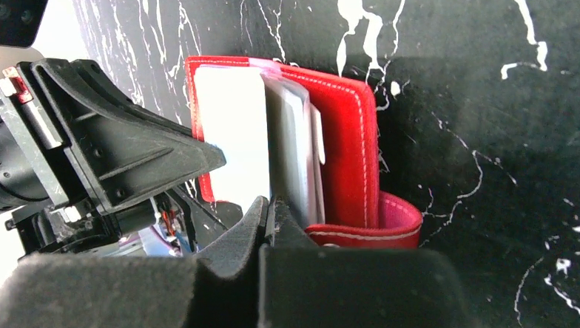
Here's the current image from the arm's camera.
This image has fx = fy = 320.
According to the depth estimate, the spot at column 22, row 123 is 18.1 cm from the camera.
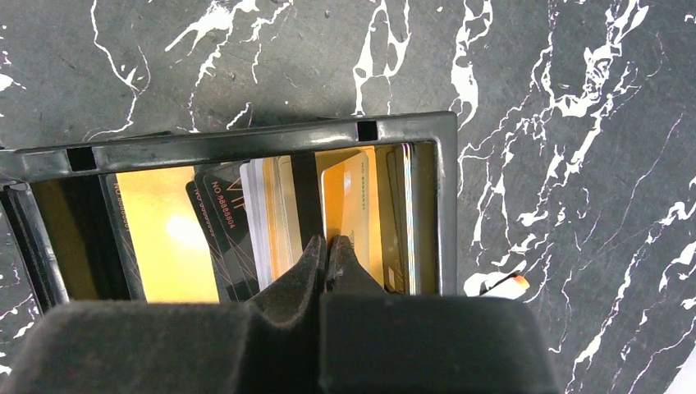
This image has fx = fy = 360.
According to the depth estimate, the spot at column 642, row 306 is 28.9 cm from the camera.
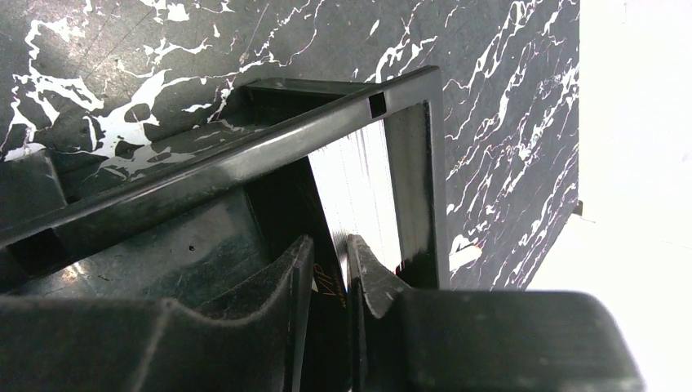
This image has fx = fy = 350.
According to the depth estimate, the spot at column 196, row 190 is 8.1 cm from the camera.
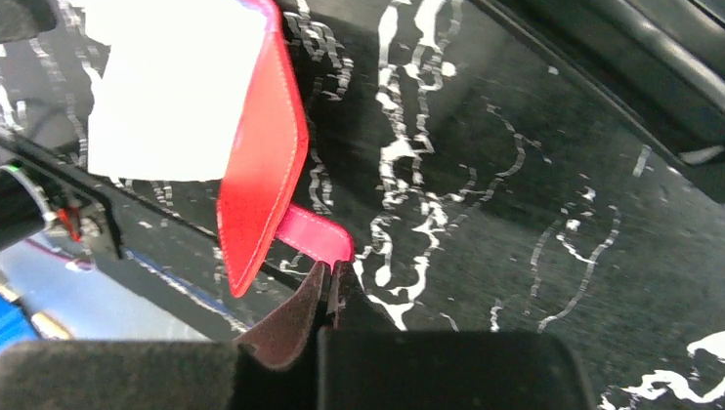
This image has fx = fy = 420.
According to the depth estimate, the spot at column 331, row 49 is 17.1 cm from the camera.
